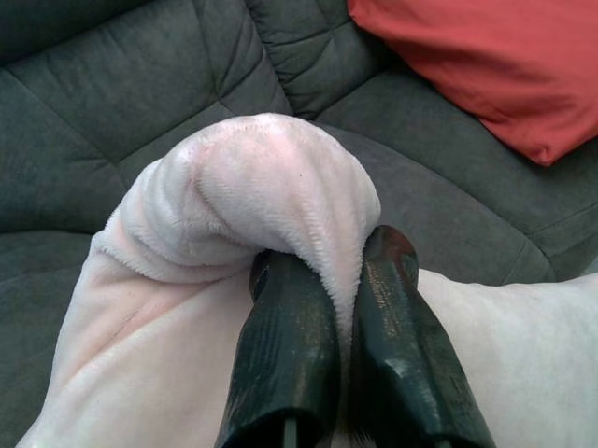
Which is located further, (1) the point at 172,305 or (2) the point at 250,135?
(1) the point at 172,305

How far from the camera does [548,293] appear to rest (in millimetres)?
176

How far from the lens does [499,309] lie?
0.472ft

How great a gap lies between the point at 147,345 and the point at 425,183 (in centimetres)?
52.2

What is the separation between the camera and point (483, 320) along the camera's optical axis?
13.4 cm

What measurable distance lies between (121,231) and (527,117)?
23.42 inches

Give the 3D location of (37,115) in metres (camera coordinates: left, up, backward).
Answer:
(0.390, 0.155, -0.554)

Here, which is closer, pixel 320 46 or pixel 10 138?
pixel 10 138

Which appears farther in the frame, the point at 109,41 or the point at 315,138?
the point at 109,41

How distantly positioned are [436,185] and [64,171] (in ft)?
1.86

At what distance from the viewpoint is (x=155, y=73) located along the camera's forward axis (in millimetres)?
622

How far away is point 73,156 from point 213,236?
60.6cm

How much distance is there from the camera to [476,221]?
0.52m

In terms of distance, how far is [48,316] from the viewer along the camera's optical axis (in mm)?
440

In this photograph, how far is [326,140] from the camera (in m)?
0.08

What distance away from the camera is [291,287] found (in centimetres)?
6.4

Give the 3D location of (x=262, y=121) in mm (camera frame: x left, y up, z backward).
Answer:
(8, 21, -79)

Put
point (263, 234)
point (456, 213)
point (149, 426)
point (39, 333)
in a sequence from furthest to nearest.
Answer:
point (456, 213)
point (39, 333)
point (149, 426)
point (263, 234)

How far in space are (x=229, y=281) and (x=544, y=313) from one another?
0.14 meters

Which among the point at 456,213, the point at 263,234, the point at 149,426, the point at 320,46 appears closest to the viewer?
the point at 263,234

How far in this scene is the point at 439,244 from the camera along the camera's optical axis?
0.49 m

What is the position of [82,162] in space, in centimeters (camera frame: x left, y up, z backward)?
(34.3, 9.0, -58.9)

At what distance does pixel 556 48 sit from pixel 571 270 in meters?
0.32
